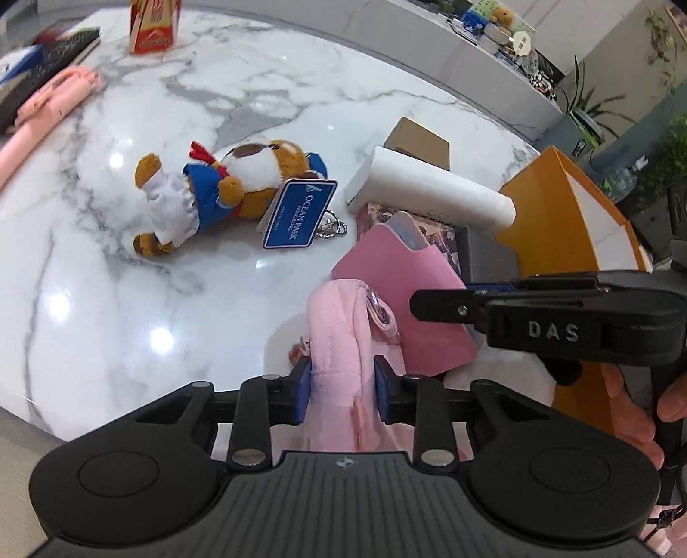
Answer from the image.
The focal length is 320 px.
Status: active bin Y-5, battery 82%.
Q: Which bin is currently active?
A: Bin Y-5.
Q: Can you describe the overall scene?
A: A black gripper is holding something soft and pale over a white, grey-veined tabletop. Several small items are gathered around it, and a hand is visible at the right edge. Plants can be seen in the background.
Q: Is the point at x=601, y=206 further back in the scene than the point at x=233, y=204? Write 1 for yes and 0 for no.
A: 1
Q: How far is the point at x=601, y=206 located from the point at x=183, y=139, in millimeters? Leave out the unit.
A: 458
Q: What is the depth value of the pale pink fabric pouch at x=339, y=340, in millimeters? Leave out the unit.
A: 132
Q: Does the camera see the point at x=183, y=139 at a greater distance than the marble desk at x=128, y=301? Write 1 for yes and 0 for no.
A: 1
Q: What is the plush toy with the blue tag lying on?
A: It is lying on the white marble-patterned surface.
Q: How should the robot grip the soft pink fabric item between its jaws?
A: Gently but firmly, without tearing it.
